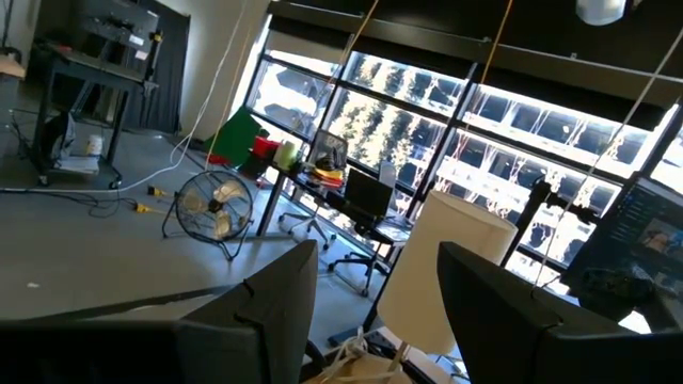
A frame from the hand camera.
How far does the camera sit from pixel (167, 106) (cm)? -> about 467.8 cm
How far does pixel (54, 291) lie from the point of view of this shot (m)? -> about 1.676 m
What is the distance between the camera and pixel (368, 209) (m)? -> about 2.356 m
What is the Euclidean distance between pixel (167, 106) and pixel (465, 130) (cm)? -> about 387.9 cm
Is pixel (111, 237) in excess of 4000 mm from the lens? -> no
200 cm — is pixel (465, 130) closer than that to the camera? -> no
